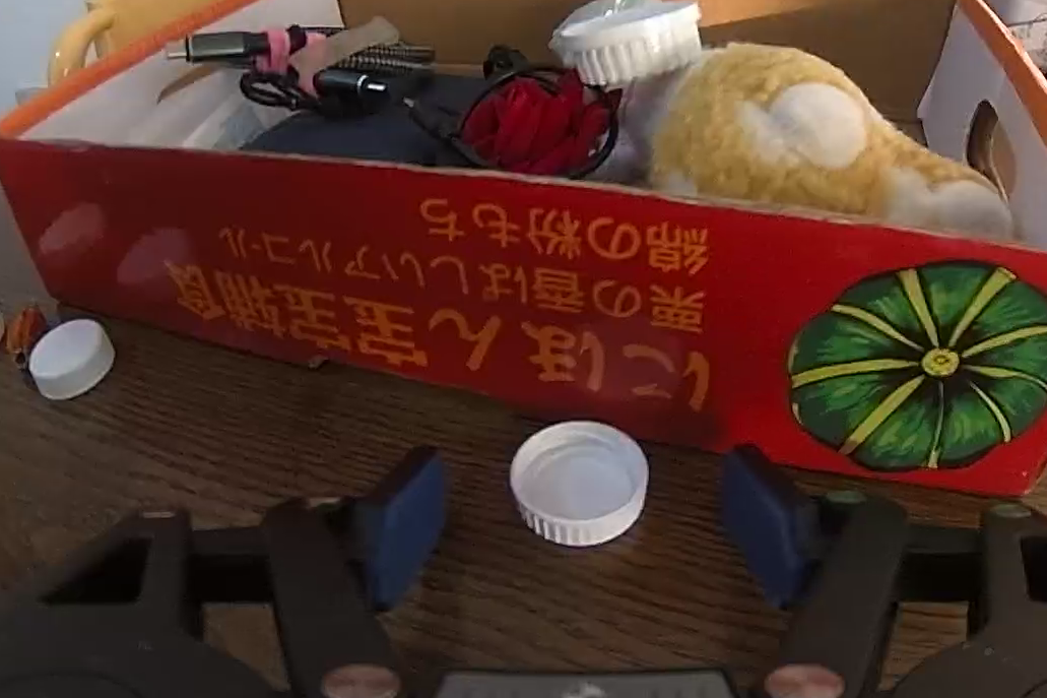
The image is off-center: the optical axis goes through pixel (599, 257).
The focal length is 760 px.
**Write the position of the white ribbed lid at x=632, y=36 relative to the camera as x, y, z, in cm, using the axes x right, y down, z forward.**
(1.3, -6.8, 19.9)

